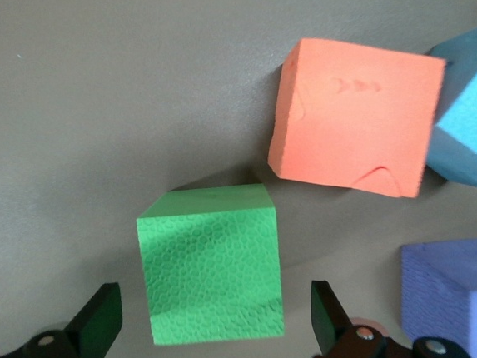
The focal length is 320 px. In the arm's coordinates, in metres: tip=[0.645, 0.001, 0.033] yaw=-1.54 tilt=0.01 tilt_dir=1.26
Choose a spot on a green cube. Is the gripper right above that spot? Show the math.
Green cube: at (212, 273)
Going straight down, the gripper lands at: (216, 287)
Gap right in the image ≈ 0.001 m
Gap up in the image ≈ 0.018 m
Image right, in the arm's axes = (cos(yaw), sin(yaw)) = (cos(-1.54), sin(-1.54)) = (0.031, -1.000)
Image up, in the arm's axes = (-sin(yaw), cos(yaw)) = (1.000, 0.031)
Move = gap right * image right + gap up * image up = 0.001 * (0.031, -1.000) + 0.018 * (1.000, 0.031) = (0.018, 0.000) m
Goal = tip + move = (0.645, 0.001) + (0.018, 0.000) = (0.663, 0.001) m
Distance to move = sqrt(0.018^2 + 0.000^2) = 0.018 m
Lined up (within 0.02 m)? 0.018 < 0.02, so yes
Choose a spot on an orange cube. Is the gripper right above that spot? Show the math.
Orange cube: at (354, 119)
Going straight down, the gripper lands at: (216, 287)
Gap right in the image ≈ 0.062 m
Gap up in the image ≈ 0.083 m
Image right, in the arm's axes = (cos(yaw), sin(yaw)) = (cos(-1.54), sin(-1.54)) = (0.031, -1.000)
Image up, in the arm's axes = (-sin(yaw), cos(yaw)) = (1.000, 0.031)
Move = gap right * image right + gap up * image up = 0.062 * (0.031, -1.000) + 0.083 * (1.000, 0.031) = (0.085, -0.059) m
Goal = tip + move = (0.645, 0.001) + (0.085, -0.059) = (0.730, -0.058) m
Distance to move = sqrt(0.085^2 + (-0.059)^2) = 0.103 m
Lined up (within 0.02 m)? 0.103 >= 0.02, so no
